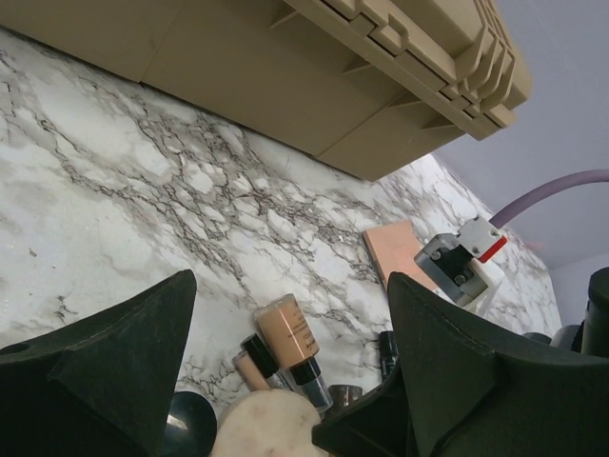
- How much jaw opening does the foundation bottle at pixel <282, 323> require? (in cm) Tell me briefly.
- The foundation bottle at pixel <282, 323> has a width of 3.4 cm.
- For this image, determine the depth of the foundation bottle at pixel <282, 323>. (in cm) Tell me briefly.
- The camera is separated from the foundation bottle at pixel <282, 323> by 29.9 cm.
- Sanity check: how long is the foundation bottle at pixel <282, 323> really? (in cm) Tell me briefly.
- End to end, the foundation bottle at pixel <282, 323> spans about 9.6 cm.
